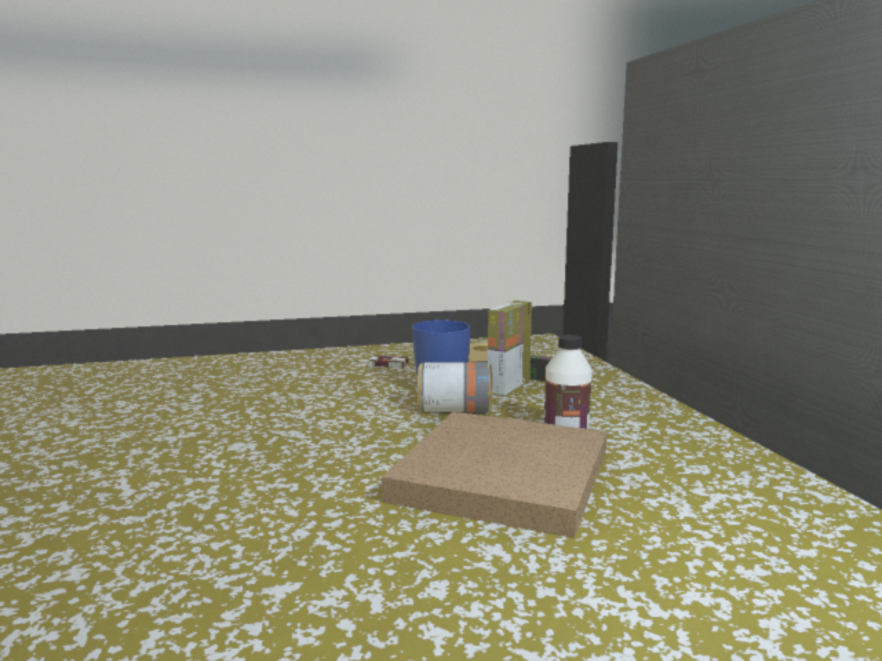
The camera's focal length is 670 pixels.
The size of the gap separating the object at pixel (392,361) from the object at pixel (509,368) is 20.5 centimetres.
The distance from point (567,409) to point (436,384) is 20.2 centimetres.
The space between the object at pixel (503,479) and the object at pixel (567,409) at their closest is 0.9 centimetres.
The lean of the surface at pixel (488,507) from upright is 0 deg.
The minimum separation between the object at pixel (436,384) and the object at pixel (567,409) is 9.0 centimetres.
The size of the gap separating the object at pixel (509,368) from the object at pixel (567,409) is 15.5 centimetres.
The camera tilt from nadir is 77 deg.
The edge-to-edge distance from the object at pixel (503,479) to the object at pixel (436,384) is 5.3 centimetres.
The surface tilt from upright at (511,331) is 0 deg.
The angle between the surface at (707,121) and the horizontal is 90 deg.
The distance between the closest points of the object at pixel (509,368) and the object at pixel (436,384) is 4.1 centimetres.
